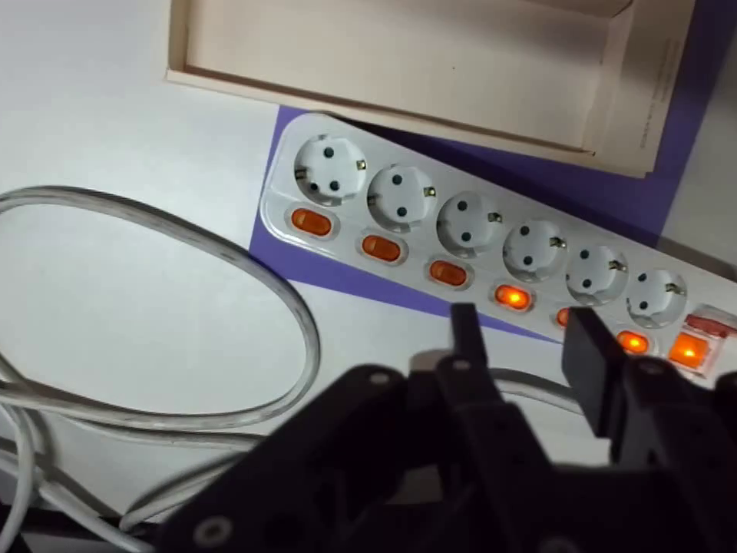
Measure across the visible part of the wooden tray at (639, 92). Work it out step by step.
True size ≈ 26.6 cm
Edge pixels: (212, 89), (673, 89)
Size in pixels = 673 − 212 = 461 px
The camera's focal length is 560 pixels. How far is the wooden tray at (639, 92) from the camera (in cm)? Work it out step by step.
Depth = focal length × true size ÷ size in pixels = 560 × 26.6 ÷ 461 = 32.3 cm
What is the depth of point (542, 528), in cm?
7.2
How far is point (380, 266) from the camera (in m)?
0.327
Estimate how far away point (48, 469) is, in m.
0.375
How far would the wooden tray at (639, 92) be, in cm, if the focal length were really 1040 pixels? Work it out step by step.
Depth = focal length × true size ÷ size in pixels = 1040 × 26.6 ÷ 461 = 60.0 cm
